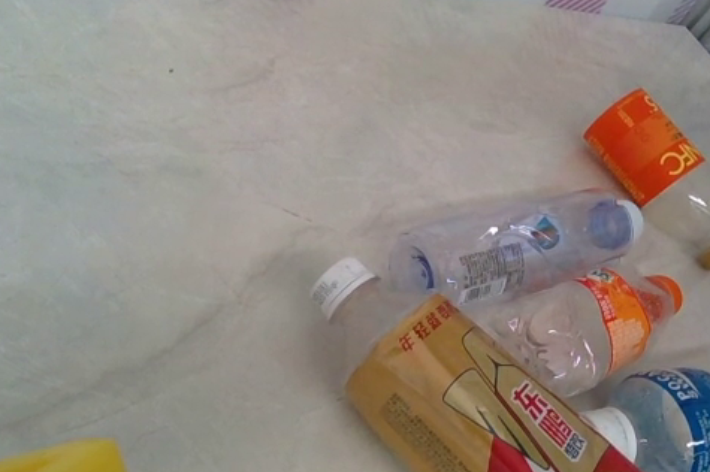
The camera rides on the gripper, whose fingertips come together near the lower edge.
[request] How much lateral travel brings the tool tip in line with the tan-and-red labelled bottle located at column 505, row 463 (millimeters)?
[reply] Roughly 35 mm to the right.
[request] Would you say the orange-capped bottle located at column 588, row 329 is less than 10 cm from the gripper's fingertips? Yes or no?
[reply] no
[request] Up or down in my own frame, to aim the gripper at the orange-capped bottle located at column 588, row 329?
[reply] For pointing at the orange-capped bottle located at column 588, row 329, the required vertical shift in the tool frame is down.
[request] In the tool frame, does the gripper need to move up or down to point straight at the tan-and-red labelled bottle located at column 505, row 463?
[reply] Move down.
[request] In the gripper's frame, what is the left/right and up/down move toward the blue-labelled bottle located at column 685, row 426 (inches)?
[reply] Go 5.1 in to the right and 5.0 in down.
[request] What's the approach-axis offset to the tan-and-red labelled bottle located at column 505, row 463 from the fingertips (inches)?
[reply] 4.0 in or so.
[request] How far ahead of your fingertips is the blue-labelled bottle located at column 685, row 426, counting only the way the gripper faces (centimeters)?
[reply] 14.6 cm in the pointing direction.
